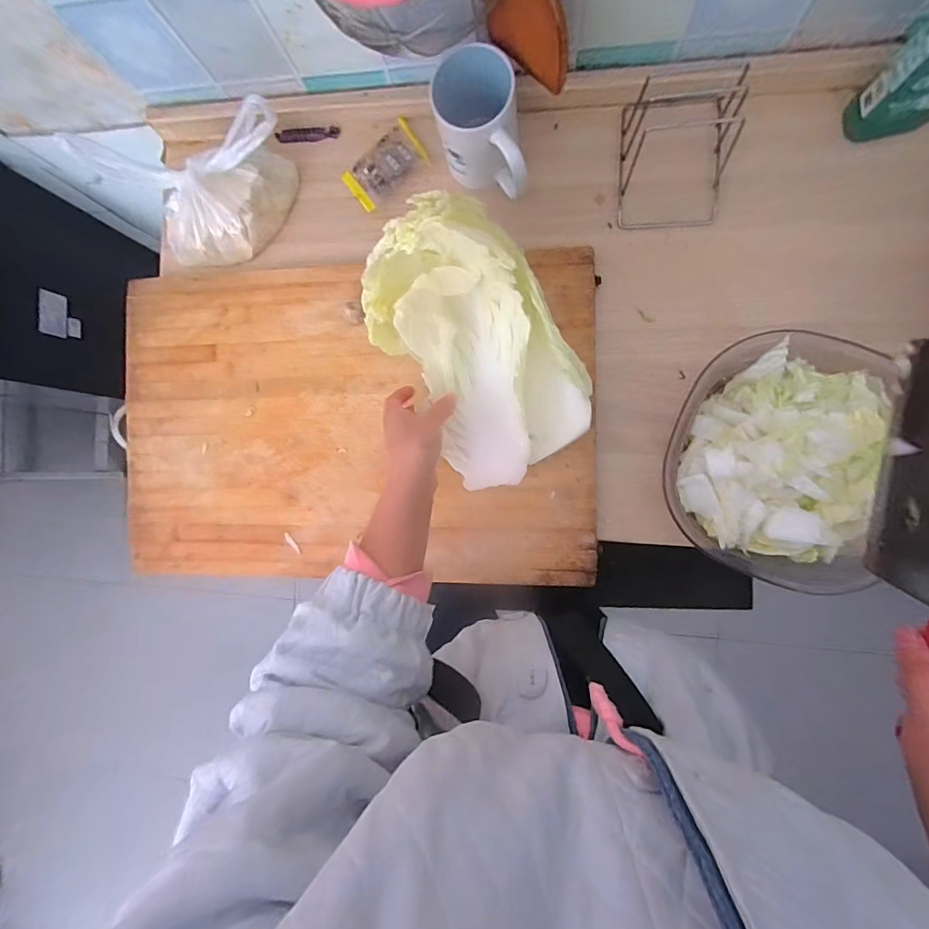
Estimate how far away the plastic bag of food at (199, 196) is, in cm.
49.2
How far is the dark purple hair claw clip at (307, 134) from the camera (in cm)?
53.4
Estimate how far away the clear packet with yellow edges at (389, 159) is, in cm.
51.5
